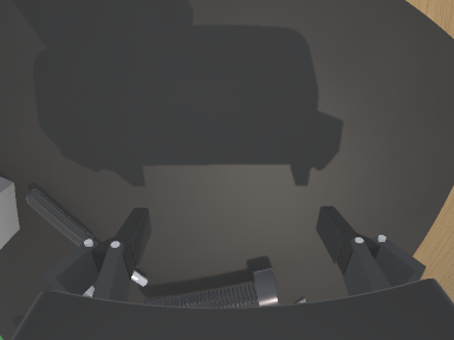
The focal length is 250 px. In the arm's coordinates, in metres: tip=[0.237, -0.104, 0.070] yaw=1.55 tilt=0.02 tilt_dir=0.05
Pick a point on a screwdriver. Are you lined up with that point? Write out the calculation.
Screwdriver: at (65, 223)
Going straight down, the gripper lands at: (232, 191)
Offset right in the picture ≈ -0.140 m
Offset up in the picture ≈ -0.025 m
Picture right, in the arm's axes = (cos(yaw), sin(yaw)) = (cos(1.55), sin(1.55)) = (0.021, 1.000)
Picture up, in the arm's axes = (-sin(yaw), cos(yaw)) = (-1.000, 0.021)
Move = offset right · picture right + offset up · picture up = -0.140 · (0.021, 1.000) + (-0.025) · (-1.000, 0.021) = (0.022, -0.141) m
Goal = tip + move = (0.237, -0.104) + (0.022, -0.141) = (0.259, -0.245) m
Distance to move = √(0.022² + (-0.141)²) = 0.143 m
Lined up (within 0.02 m)? 0.143 ≥ 0.02, so no
